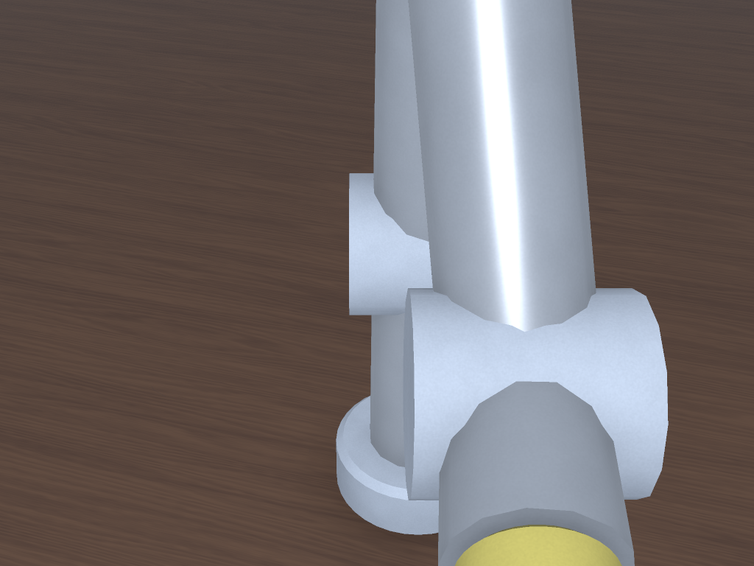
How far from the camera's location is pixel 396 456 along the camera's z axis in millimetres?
515

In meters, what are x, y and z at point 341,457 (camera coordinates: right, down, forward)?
(-0.020, 0.097, 0.528)

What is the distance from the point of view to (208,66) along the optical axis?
3.477 feet

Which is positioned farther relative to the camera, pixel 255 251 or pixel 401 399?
pixel 255 251

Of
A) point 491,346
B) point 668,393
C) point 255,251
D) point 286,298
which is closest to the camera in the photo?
point 491,346

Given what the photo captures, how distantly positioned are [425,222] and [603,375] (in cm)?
16.0

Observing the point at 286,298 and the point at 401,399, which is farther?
the point at 286,298

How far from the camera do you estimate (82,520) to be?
529 mm

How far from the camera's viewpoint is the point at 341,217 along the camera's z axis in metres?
0.80

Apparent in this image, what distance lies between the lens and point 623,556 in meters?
0.25

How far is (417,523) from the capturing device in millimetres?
514

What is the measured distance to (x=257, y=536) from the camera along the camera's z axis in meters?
0.52

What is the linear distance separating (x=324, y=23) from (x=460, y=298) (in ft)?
3.10

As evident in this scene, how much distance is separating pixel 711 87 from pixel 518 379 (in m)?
0.85

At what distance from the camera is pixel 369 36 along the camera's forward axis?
1.14 m

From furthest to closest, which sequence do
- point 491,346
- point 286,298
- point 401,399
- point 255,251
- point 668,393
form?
1. point 255,251
2. point 286,298
3. point 668,393
4. point 401,399
5. point 491,346

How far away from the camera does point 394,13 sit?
0.37 meters

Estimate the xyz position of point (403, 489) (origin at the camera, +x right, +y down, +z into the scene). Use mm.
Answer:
(14, 110, 505)

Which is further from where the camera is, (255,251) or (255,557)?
(255,251)

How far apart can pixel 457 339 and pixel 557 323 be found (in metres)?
0.03

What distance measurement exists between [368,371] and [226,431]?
4.14 inches

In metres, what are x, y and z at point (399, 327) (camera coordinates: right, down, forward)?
(0.011, 0.022, 0.465)

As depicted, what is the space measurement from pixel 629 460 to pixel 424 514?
24.1 cm
